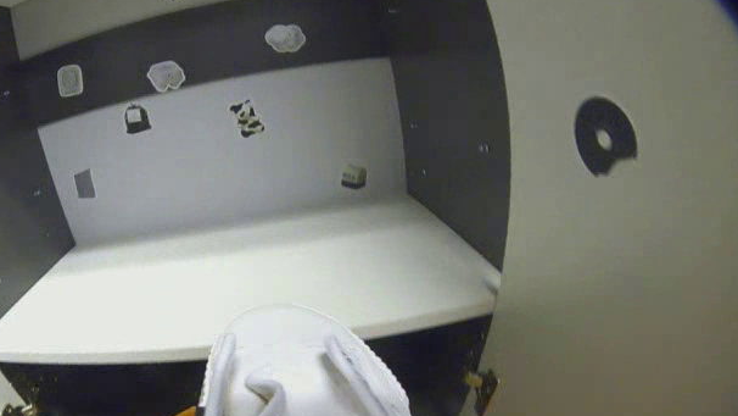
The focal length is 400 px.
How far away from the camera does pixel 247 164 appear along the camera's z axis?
1.577ft

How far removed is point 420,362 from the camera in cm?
47.5

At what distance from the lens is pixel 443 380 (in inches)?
16.87

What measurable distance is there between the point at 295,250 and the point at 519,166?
9.68 inches

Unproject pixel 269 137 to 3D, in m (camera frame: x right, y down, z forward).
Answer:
(-0.121, -0.103, 0.477)

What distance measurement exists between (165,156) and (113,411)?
0.393 metres

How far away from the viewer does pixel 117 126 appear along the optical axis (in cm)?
41.3

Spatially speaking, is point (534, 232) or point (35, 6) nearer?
point (534, 232)

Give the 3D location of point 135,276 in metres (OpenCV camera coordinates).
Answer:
(-0.239, 0.081, 0.346)

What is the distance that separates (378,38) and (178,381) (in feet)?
1.891

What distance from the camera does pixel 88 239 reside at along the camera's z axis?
44.6 cm

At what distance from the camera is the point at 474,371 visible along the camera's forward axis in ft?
1.119

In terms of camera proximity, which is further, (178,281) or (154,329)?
(178,281)

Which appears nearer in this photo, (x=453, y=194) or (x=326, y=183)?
(x=453, y=194)

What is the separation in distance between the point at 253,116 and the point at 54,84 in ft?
0.911

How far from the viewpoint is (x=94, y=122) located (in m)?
0.401

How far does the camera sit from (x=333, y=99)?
1.583 feet

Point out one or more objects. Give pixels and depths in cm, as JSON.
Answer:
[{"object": "white shoe", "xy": [300, 410], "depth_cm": 11.8}]
